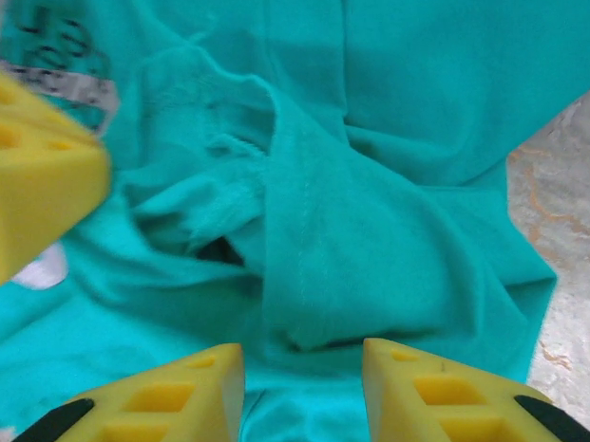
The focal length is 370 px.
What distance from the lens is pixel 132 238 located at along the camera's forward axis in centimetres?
12.5

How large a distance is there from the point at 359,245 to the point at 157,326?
0.286 ft

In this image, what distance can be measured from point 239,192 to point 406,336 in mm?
67

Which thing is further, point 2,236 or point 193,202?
point 193,202

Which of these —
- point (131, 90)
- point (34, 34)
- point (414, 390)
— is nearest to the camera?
point (414, 390)

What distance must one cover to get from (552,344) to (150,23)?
200 mm

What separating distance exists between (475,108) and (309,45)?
0.07 metres

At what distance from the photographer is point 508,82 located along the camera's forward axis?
12.9 cm

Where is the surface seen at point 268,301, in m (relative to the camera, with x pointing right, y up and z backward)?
(-0.007, -0.022, -0.101)

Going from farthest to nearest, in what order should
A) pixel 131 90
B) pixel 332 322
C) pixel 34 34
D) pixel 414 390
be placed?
1. pixel 34 34
2. pixel 131 90
3. pixel 332 322
4. pixel 414 390

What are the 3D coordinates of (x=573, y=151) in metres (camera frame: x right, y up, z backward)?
(0.111, 0.028, -0.145)

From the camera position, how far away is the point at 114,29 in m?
0.13

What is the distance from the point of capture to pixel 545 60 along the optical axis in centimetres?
12.6

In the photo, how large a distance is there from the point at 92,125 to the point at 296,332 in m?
0.13

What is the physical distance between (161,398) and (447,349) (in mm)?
80

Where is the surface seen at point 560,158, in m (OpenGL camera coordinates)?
(0.107, 0.025, -0.146)

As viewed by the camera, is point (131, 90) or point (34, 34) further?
point (34, 34)

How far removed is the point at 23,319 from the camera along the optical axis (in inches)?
6.40

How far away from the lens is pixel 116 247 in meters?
0.13

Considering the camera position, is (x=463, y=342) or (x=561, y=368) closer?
(x=463, y=342)

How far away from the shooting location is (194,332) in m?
0.14

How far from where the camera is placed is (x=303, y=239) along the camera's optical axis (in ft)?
0.33

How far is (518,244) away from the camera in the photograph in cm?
12.9
